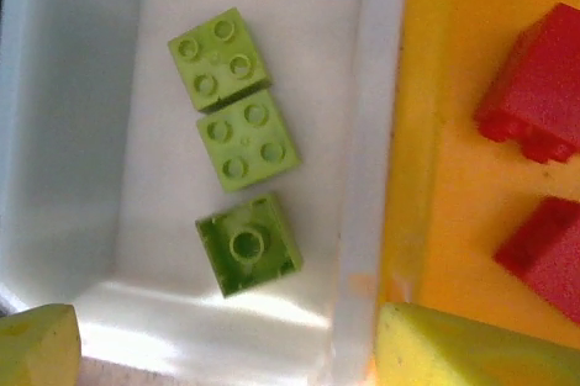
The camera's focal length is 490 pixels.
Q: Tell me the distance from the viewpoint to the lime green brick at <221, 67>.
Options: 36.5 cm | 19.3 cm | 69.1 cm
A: 19.3 cm
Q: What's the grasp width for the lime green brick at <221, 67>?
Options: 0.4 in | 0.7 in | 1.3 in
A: 1.3 in
